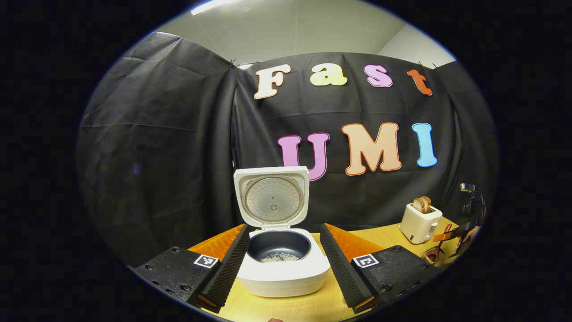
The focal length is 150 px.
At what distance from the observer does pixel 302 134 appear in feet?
2.760

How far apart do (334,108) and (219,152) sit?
73.8 centimetres

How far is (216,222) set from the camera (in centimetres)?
66.9

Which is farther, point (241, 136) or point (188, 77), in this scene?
point (241, 136)

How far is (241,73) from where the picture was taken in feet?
3.309

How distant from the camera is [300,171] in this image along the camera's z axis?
1.381 ft

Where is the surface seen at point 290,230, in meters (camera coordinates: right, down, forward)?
(0.019, 0.263, 0.440)

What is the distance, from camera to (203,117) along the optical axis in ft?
2.097

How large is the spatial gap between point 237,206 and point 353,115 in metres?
0.958

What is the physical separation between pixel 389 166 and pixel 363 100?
48.0 cm

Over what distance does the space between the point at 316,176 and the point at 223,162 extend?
0.549 meters

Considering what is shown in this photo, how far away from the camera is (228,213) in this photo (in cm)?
75.2

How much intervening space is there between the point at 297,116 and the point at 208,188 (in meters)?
0.702

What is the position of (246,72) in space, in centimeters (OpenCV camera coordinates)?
(-33.7, -90.3, 99.2)

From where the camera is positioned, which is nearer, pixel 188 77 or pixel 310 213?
pixel 188 77

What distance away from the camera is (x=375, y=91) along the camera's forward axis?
68.2cm

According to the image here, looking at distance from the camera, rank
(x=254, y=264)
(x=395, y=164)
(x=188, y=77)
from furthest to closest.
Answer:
(x=395, y=164) → (x=188, y=77) → (x=254, y=264)

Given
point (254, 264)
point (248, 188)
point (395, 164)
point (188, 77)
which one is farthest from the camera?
point (395, 164)

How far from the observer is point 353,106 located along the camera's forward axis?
0.730 m

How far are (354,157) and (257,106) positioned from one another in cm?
75.5

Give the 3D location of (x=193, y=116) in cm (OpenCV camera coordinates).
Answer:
(-45.6, -26.2, 56.9)

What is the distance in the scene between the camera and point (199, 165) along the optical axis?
61.1 centimetres

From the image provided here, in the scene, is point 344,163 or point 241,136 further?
point 241,136
